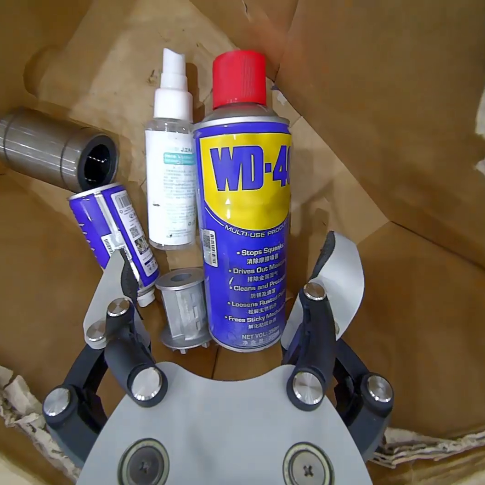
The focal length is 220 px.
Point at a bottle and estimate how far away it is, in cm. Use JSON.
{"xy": [171, 172], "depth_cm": 15.6}
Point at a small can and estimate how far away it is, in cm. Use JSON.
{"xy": [104, 212], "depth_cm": 16.9}
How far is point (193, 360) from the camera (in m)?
0.21
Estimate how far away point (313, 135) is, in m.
0.16
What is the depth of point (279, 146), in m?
0.12
